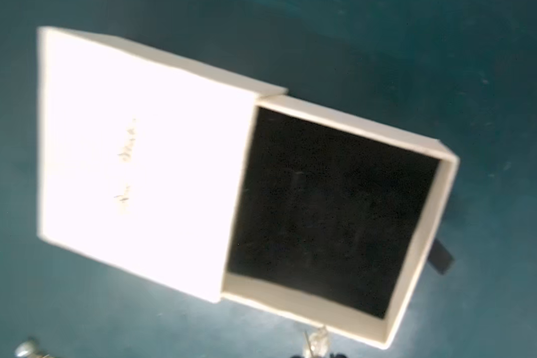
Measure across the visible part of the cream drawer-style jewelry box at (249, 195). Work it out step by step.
Real span: about 15.2 cm
Edge pixels: (38, 130), (429, 251)
Span in the image = sqrt((429 - 38)^2 + (251 - 130)^2) = 409 px
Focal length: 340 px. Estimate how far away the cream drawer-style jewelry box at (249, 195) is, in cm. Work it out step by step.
Depth = focal length * real span / span in the image = 340 * 15.2 / 409 = 12.6 cm
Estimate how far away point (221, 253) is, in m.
0.128
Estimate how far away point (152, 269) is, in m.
0.136
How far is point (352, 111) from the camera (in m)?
0.142
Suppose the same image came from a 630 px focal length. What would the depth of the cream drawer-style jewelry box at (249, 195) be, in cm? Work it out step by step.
Depth = focal length * real span / span in the image = 630 * 15.2 / 409 = 23.4 cm
